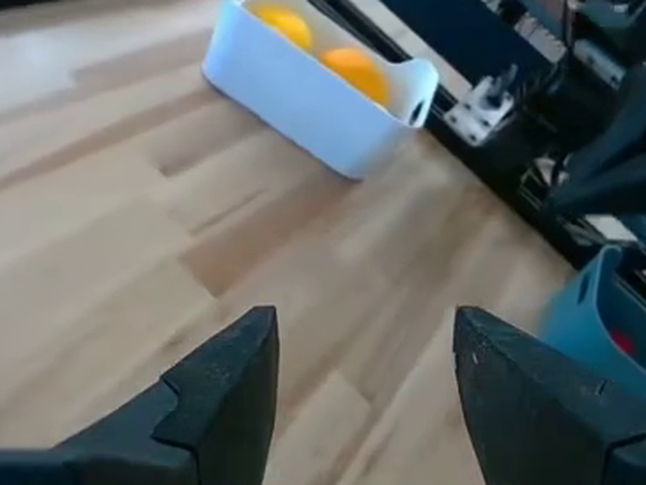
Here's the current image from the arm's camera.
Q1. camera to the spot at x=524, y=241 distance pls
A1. 622 millimetres.

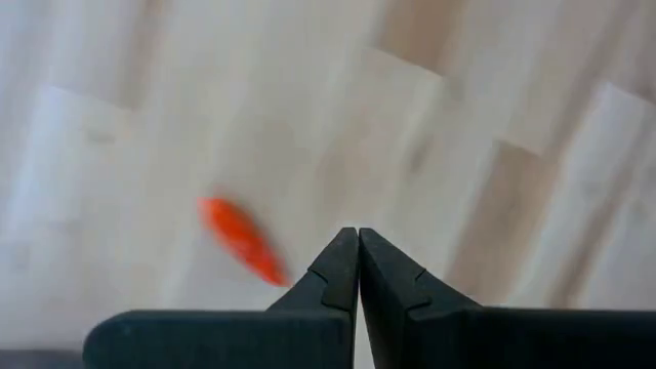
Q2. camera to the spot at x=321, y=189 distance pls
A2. 169 millimetres.

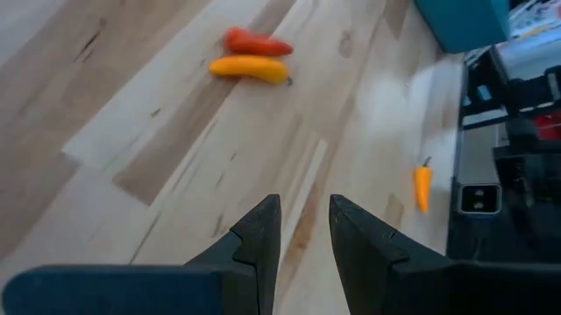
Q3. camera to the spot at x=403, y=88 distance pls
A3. 342 millimetres.

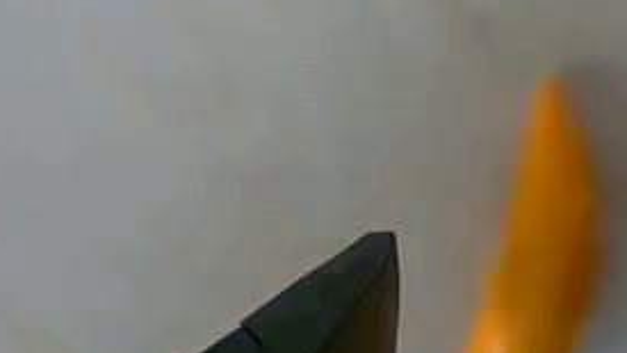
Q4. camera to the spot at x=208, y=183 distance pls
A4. 134 millimetres.

